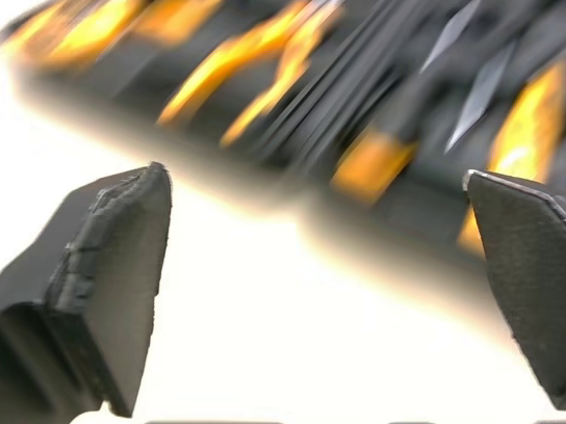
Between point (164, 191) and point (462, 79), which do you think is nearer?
point (164, 191)

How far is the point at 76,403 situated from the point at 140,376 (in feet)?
0.037

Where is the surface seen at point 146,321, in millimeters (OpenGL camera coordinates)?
(-25, -20, -77)

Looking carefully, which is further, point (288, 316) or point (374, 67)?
point (374, 67)

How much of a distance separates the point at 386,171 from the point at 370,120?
3.1cm

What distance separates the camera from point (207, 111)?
211 millimetres

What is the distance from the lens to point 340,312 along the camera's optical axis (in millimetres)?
155

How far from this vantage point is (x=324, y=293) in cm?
16.0

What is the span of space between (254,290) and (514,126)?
0.457ft

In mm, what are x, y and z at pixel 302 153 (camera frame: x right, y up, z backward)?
(9, 27, -187)

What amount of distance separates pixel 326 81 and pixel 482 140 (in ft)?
0.275

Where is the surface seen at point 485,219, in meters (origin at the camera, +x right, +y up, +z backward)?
(0.045, -0.002, -0.089)

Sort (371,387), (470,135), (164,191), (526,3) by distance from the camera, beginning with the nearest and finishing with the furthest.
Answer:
(164,191) < (371,387) < (470,135) < (526,3)

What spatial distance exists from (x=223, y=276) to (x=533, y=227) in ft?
0.412

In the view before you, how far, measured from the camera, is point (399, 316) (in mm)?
149

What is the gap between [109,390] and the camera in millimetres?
65

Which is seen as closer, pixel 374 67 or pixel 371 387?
pixel 371 387

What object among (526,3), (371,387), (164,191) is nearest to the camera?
(164,191)

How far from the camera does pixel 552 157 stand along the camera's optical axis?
0.169 metres

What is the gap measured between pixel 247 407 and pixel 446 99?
16.3 centimetres

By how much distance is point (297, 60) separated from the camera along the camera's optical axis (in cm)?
22.7

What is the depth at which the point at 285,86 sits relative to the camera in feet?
0.697

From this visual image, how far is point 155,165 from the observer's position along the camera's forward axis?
0.092 m
